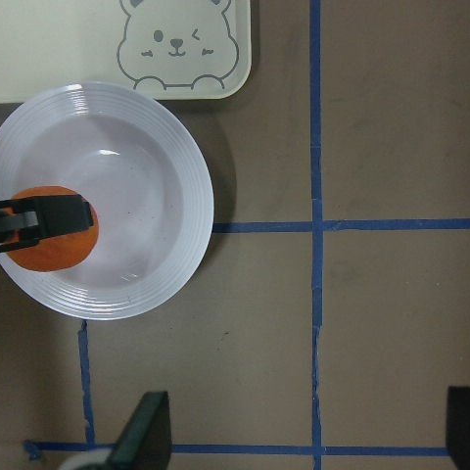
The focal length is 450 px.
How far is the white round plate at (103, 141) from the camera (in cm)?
41.6
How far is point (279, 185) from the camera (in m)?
0.443
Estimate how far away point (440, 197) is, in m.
0.437
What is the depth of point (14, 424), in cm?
49.3
